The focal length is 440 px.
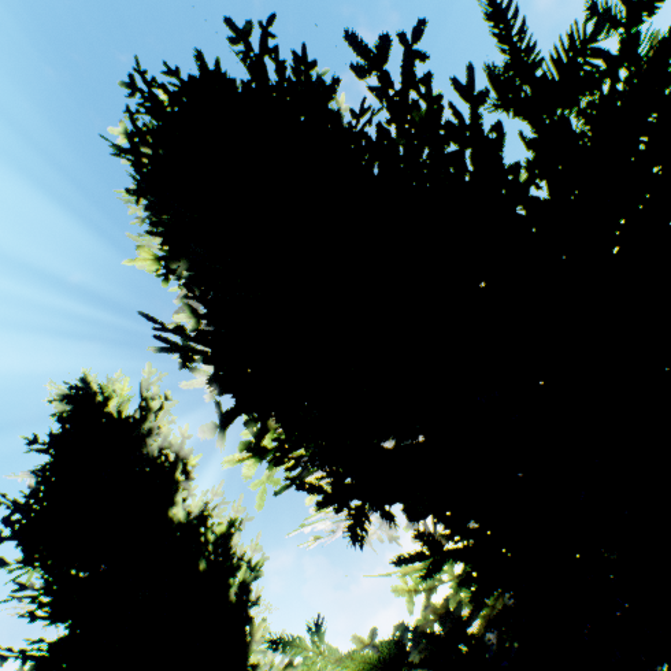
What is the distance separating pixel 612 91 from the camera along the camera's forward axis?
2281mm

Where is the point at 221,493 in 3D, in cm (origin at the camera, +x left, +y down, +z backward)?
(222, 307, -859)

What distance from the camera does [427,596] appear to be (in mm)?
4304

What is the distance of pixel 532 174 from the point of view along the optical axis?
2360 millimetres

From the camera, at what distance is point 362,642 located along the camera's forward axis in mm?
3076

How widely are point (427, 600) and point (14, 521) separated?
705cm

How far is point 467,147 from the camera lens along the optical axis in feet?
12.0

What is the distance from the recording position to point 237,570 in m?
6.79

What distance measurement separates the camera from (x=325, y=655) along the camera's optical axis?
1890mm

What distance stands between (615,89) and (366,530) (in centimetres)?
253

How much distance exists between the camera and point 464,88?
3.58m

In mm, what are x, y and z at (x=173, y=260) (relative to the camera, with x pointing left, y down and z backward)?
(1717, -796, -4681)

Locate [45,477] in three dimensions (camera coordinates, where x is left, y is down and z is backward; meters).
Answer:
(4.85, 2.37, -7.46)

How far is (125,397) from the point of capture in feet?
32.0

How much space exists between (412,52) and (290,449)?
3.40 meters
